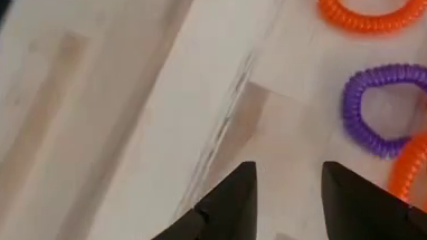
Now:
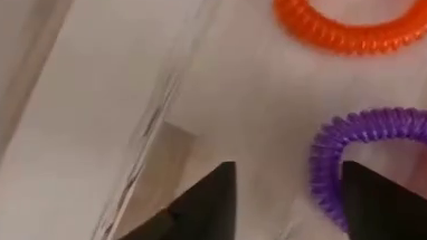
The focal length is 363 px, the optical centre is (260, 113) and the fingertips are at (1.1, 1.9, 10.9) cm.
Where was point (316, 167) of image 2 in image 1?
[345, 106]
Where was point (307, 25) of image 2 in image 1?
[339, 16]
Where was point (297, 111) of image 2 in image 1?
[333, 70]
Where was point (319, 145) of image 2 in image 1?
[347, 90]
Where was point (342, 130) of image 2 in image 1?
[362, 79]
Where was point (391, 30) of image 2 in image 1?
[393, 17]
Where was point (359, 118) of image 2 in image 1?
[373, 71]
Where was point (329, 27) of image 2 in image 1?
[353, 17]
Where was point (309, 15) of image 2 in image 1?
[340, 10]
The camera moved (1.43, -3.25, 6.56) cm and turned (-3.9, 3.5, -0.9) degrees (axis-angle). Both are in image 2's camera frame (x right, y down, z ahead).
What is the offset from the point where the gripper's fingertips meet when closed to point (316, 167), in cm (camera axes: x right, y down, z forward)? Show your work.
Match in image 1: (345, 106)
Lens distortion: small
Corrected for the turn = (345, 106) rotated by (3.9, -3.5, 0.9) degrees = (322, 83)
Shift in y = 83 − 167 = -84 px
Pixels from centre = 83 − 113 = -30 px
Depth = (focal length × move down − pixels from centre × move ahead) ÷ shift = (363 × (-3.25) − (-30) × 6.56) ÷ (-84) = (-1179.75 − (-196.8)) ÷ (-84) = -982.95 ÷ (-84) = 11.7 cm
Right of the camera = (x − centre x) × depth ÷ focal length = (316 − 260) × 11.7 ÷ 363 = 1.8 cm
Down from the camera = (y − centre y) × depth ÷ focal length = (167 − 113) × 11.7 ÷ 363 = 1.7 cm
From the fingertips = (right, down, depth) − fingertips = (1.8, 1.7, 11.7) − (1.1, 1.9, 10.9) = (0.7, -0.2, 0.8) cm
Between the fingers? maybe
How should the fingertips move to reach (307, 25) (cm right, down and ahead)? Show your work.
Match in image 1: (339, 16)
Lens distortion: small
Corrected for the turn = (339, 16) rotated by (3.9, -3.5, 0.9) degrees = (319, -9)
Shift in y = -9 − 25 = -34 px
Pixels from centre = -9 − 113 = -122 px
Depth = (focal length × move down − pixels from centre × move ahead) ÷ shift = (363 × (-3.25) − (-122) × 6.56) ÷ (-34) = (-1179.75 − (-800.32)) ÷ (-34) = -379.43 ÷ (-34) = 11.2 cm
Right of the camera = (x − centre x) × depth ÷ focal length = (307 − 260) × 11.2 ÷ 363 = 1.5 cm
Down from the camera = (y − centre y) × depth ÷ focal length = (25 − 113) × 11.2 ÷ 363 = -2.7 cm
From the fingertips = (right, down, depth) − fingertips = (1.5, -2.7, 11.2) − (1.1, 1.9, 10.9) = (0.4, -4.6, 0.3) cm
Between the fingers? no
